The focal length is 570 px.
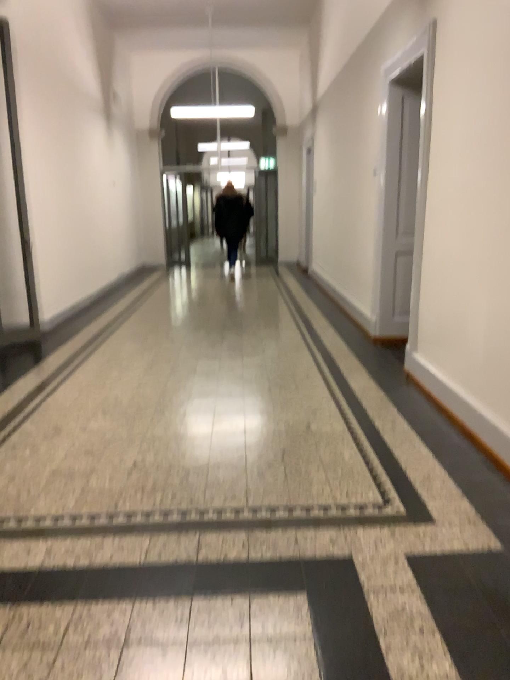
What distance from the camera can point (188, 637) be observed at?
1773 millimetres

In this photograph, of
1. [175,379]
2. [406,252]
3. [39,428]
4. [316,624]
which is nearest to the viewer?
[316,624]

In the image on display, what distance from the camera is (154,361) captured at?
4980 mm

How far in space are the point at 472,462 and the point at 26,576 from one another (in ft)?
7.00

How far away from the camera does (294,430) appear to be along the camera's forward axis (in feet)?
11.1

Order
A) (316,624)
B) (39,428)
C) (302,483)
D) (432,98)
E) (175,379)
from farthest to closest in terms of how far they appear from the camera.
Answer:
(175,379), (432,98), (39,428), (302,483), (316,624)

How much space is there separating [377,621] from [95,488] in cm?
149

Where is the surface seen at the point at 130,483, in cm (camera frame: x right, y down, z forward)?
(-61, 74, 278)

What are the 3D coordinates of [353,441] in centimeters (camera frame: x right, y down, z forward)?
(57, 62, 322)

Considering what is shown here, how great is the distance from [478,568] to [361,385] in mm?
2124

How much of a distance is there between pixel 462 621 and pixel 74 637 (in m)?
1.24

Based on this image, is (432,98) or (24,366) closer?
(432,98)

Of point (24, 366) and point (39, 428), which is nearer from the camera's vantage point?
point (39, 428)

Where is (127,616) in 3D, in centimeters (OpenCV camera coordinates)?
(-42, 94, 187)

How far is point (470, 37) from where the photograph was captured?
3.19 meters

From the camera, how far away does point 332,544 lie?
2242mm

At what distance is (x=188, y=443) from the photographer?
10.6 ft

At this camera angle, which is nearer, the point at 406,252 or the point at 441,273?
the point at 441,273

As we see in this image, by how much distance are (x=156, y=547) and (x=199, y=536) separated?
6.9 inches

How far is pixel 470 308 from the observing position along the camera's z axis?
3.24 metres

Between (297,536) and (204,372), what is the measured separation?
244 cm

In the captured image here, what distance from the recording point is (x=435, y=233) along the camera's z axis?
3.76 meters

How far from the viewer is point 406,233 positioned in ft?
15.7
